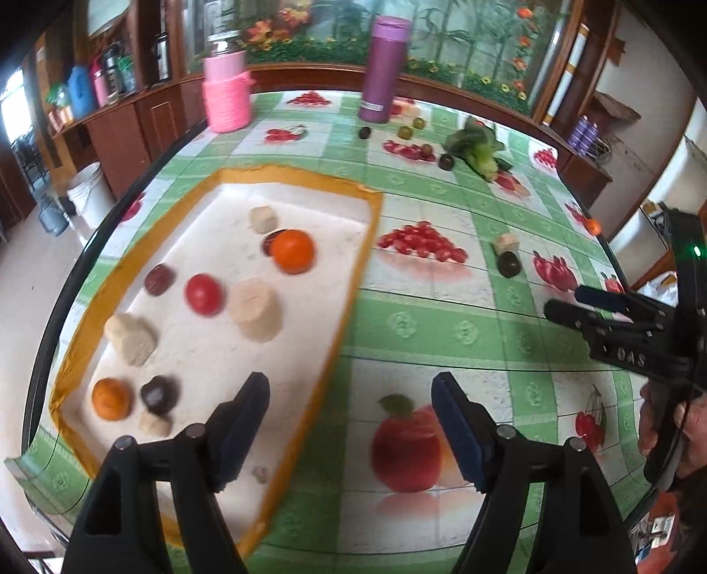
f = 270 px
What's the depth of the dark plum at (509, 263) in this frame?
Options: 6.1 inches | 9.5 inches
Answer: 9.5 inches
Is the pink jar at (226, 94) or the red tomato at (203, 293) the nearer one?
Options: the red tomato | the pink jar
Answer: the red tomato
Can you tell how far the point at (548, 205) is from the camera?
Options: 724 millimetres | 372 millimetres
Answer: 372 millimetres
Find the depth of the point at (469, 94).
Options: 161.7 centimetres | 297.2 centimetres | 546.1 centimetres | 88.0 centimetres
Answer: 88.0 centimetres
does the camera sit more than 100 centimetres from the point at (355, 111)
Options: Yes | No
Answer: No
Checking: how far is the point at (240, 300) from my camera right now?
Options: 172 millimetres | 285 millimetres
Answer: 172 millimetres
